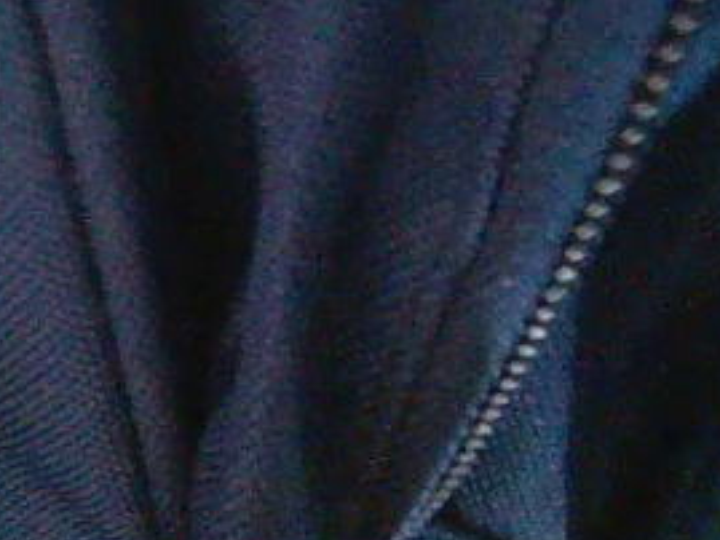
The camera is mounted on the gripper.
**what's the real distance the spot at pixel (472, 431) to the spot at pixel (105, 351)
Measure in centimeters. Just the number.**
3.3

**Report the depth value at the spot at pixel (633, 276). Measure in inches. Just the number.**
3.8

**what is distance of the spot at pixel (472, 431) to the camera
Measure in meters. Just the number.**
0.093

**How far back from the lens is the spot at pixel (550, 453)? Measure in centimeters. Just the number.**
10.0

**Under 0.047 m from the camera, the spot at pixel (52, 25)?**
no

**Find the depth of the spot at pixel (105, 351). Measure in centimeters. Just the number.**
9.1

